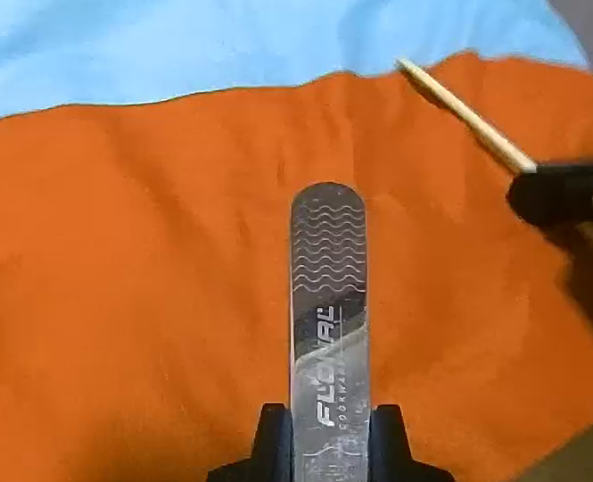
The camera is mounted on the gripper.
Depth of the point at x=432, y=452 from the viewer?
about 12.0 cm

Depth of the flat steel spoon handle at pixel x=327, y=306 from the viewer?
about 11.2 cm

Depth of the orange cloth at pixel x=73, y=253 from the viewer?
about 14.3 cm

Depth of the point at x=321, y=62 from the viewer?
about 20.9 cm

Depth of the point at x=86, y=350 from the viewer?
about 12.7 cm

